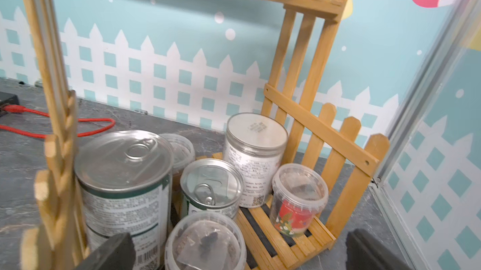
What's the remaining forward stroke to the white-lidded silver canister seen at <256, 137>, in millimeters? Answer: Approximately 200 mm.
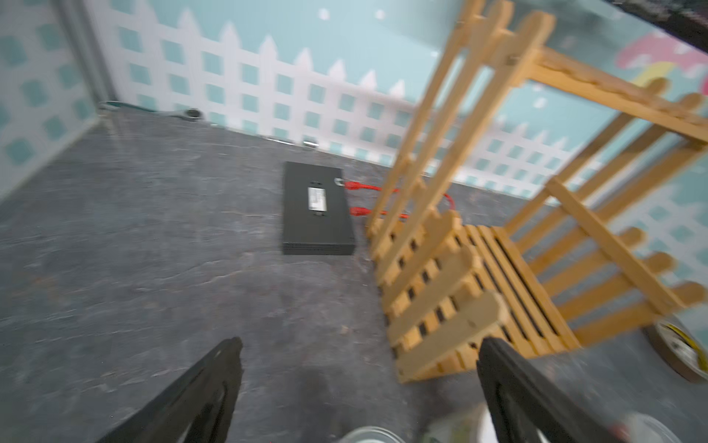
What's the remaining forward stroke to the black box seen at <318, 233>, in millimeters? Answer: Approximately 227 mm.
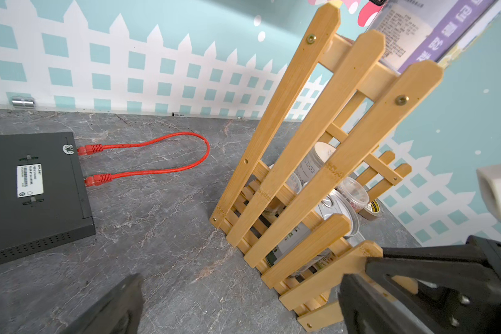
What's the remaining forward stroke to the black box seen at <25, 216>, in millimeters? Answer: Approximately 115 mm.
